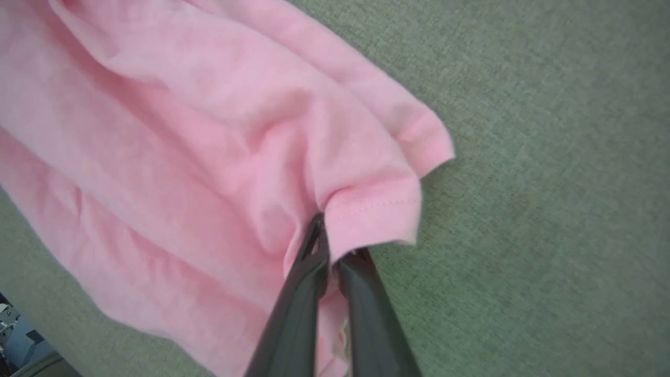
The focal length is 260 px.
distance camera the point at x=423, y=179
4.3 in
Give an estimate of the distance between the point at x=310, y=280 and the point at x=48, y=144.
5.6 in
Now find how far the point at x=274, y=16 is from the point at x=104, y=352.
7.8 in
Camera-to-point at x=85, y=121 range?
4.5 in
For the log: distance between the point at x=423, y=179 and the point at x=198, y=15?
4.7 in
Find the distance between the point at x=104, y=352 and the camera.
5.4 in
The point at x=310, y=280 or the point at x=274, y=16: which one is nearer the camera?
the point at x=310, y=280
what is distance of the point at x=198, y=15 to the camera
4.3 in
